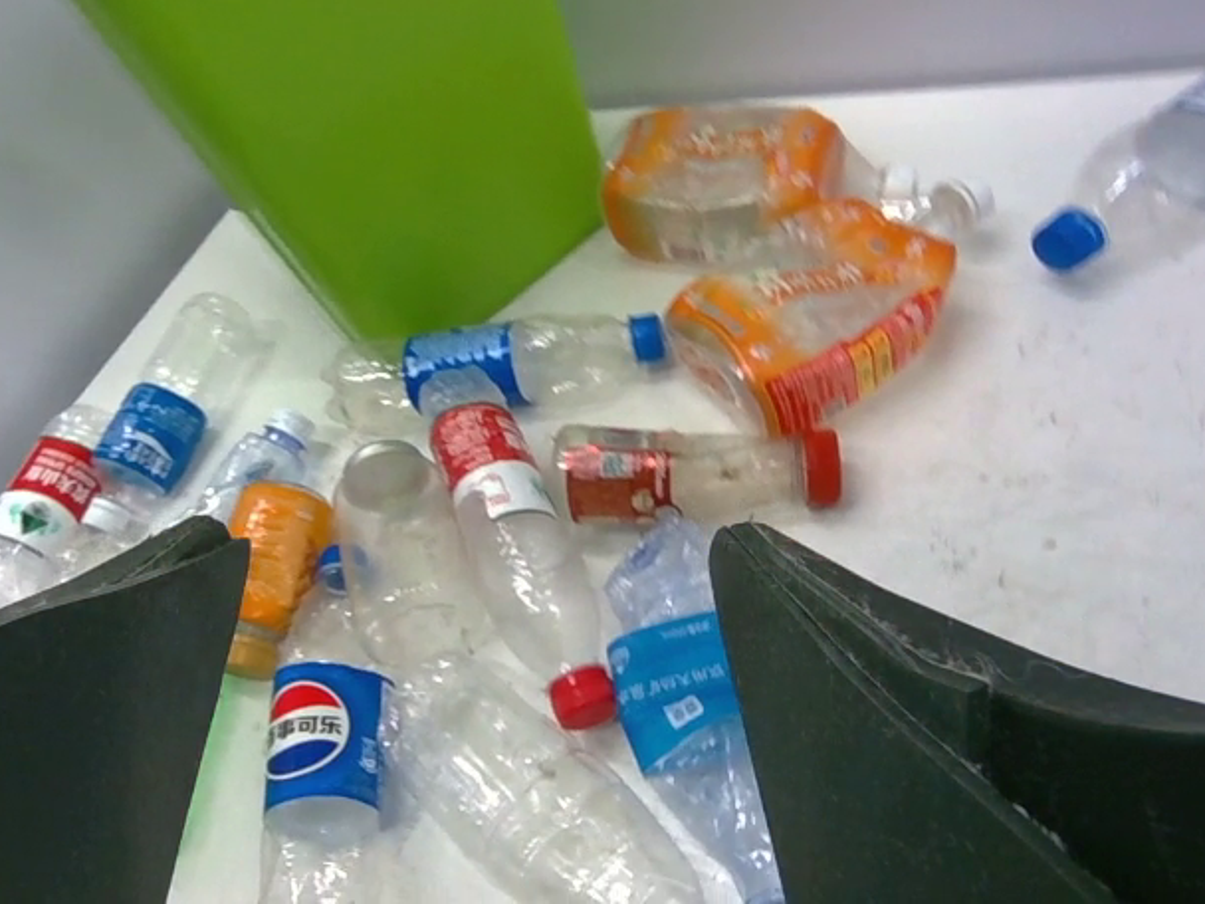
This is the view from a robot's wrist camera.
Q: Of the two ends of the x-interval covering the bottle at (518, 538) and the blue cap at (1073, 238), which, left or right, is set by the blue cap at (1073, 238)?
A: right
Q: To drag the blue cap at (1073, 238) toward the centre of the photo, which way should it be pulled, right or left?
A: left
